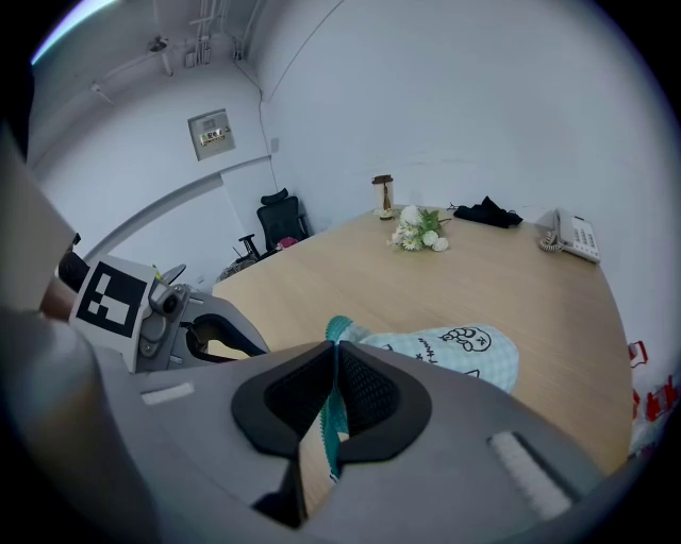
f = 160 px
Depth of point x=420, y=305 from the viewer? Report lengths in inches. About 10.4 in from the camera.
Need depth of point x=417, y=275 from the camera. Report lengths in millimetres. The depth is 332 mm.
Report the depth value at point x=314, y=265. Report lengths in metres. Its depth is about 0.483 m.
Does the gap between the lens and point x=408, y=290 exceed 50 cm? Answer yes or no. no
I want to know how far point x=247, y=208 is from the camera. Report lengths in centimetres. Depth: 191.1 cm.
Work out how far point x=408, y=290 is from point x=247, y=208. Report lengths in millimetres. They're about 2283 mm apart.
